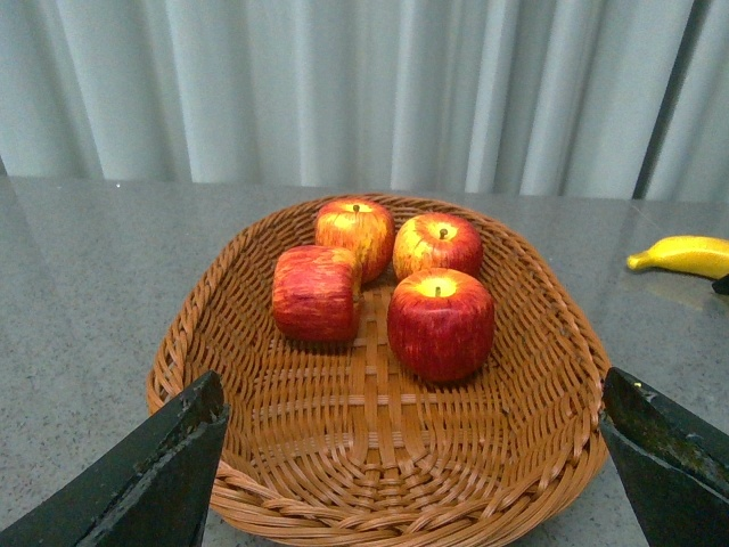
Pulling a string tight with the apple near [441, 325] as the anchor and the banana as the far end, which way does it stretch in the image, left or right? -> right
Scanning the image like a line of English text, which would you come to first, the apple or the banana? -> the apple
